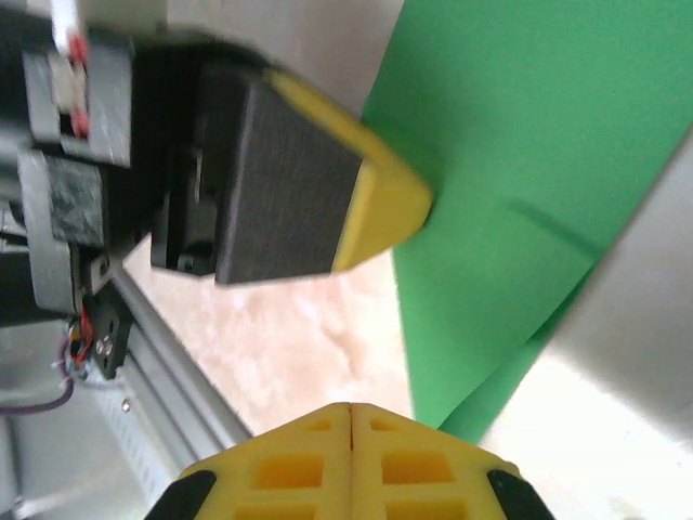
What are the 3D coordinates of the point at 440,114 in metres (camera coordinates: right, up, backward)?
(0.031, 0.050, -0.141)

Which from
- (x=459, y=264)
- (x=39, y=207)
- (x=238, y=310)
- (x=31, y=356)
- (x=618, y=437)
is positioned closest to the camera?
(x=39, y=207)

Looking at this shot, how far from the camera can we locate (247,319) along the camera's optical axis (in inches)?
8.74

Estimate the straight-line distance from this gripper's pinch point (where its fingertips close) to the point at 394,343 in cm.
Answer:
6.9

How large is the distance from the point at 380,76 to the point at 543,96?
0.197ft

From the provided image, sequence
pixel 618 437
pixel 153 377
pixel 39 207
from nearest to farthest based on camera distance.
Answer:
pixel 39 207, pixel 618 437, pixel 153 377

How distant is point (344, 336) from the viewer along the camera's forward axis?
0.177 metres

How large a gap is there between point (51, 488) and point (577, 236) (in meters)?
0.660

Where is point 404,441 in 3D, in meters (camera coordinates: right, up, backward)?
(0.010, -0.030, -0.073)

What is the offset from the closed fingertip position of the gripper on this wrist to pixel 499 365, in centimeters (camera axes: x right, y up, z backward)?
(4.7, 0.4, -4.0)

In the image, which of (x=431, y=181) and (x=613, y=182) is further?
(x=431, y=181)

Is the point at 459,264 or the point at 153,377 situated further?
the point at 153,377

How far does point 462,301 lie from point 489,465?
7.8cm

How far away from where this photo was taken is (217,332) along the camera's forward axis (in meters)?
0.242

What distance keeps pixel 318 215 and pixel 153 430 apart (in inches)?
10.63

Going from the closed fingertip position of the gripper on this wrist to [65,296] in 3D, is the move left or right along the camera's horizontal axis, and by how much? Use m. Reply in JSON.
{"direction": "left", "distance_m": 0.068}

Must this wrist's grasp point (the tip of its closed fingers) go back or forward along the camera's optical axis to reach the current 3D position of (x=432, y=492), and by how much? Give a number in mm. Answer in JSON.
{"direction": "back", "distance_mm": 34}

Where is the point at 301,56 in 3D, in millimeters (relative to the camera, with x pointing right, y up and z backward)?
(-19, 89, -182)

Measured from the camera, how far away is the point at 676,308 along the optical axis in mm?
103

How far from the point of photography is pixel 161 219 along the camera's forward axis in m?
0.121

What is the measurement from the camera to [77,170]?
8.7cm

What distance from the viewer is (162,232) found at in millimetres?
123

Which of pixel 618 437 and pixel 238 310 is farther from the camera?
pixel 238 310

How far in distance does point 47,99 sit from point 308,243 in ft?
0.219

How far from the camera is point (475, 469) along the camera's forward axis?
2.51 inches

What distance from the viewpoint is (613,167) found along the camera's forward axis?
109 mm

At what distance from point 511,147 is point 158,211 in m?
0.104
